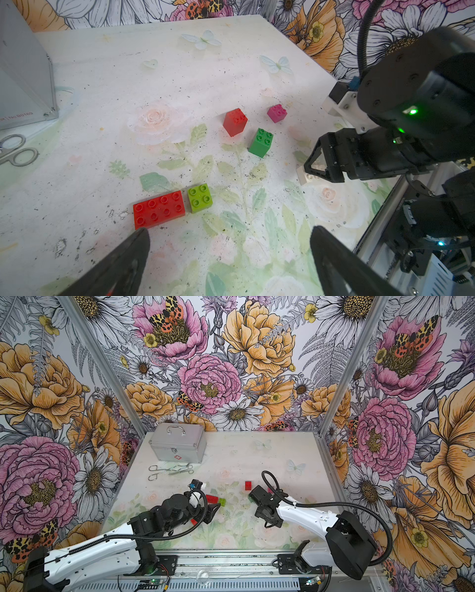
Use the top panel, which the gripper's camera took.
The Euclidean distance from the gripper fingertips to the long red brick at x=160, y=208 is 0.166 m.
